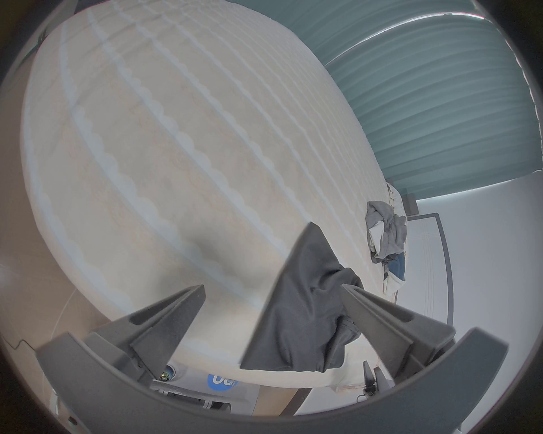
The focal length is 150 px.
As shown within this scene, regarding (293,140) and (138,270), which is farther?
(293,140)

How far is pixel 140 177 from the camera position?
105 mm

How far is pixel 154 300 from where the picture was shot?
0.097 metres

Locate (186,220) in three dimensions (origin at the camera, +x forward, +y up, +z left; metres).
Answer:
(0.130, -0.003, 0.081)

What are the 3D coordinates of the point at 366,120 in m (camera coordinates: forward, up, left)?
(1.091, 0.928, -0.925)

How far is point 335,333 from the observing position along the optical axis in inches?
8.50

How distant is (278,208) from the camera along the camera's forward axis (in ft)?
0.686

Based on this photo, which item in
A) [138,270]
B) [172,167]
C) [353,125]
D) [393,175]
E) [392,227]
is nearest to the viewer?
[138,270]

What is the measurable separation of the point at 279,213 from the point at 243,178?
0.070 m

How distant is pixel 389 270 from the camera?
578 millimetres

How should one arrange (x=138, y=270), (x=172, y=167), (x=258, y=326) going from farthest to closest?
(x=258, y=326), (x=172, y=167), (x=138, y=270)

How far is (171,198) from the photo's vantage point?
0.123m

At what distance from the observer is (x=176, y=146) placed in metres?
0.130

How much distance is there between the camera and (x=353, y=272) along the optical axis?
0.256 m

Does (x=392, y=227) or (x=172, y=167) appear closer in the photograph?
(x=172, y=167)

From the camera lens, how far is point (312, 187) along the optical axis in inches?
10.75

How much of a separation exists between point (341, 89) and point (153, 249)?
67.21 inches

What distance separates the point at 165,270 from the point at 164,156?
111mm

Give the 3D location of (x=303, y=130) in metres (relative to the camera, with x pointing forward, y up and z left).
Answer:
(0.295, 0.195, -0.075)

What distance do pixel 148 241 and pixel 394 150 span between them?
182.4 centimetres

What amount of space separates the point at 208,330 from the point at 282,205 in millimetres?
183

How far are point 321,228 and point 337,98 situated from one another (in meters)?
0.808

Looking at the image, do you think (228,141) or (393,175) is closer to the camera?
(228,141)
